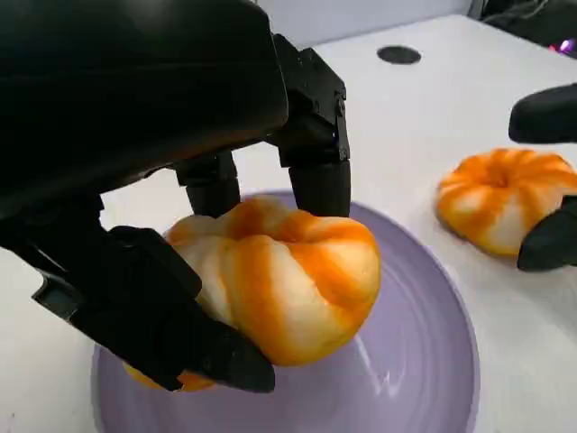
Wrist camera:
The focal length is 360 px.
How far away does the point at x=398, y=211 sit from the point where this was shot? Report lengths in m.
=> 0.283
What's the as-the-crow-flies distance from the plate at x=424, y=370 to the point at x=516, y=409? Report lengths in m.
=> 0.051
How far away from the viewer does the plate at x=424, y=370 sit? Report lengths in m.
=> 0.194
Farther one, the point at x=502, y=271 or the point at x=516, y=409?
=> point at x=502, y=271
Give the depth of the point at x=335, y=415 relative to the camera. Report lengths in m.
=> 0.183
